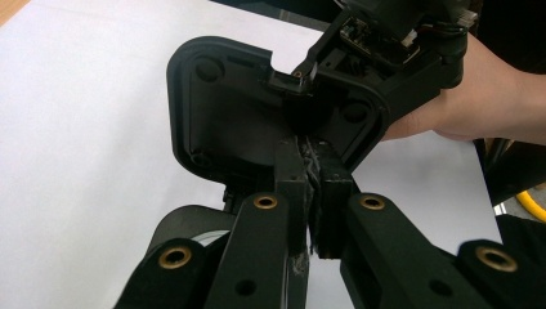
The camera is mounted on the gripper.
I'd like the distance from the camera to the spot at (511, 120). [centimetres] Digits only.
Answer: 18.6
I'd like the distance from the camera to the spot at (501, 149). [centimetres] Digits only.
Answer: 36.4
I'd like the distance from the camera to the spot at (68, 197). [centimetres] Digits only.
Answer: 20.1
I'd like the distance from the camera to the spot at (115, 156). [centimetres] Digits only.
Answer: 22.4
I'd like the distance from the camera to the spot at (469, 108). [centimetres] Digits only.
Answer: 16.5
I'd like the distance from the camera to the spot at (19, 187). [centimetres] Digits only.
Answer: 19.8
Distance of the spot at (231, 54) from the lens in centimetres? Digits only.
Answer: 7.6
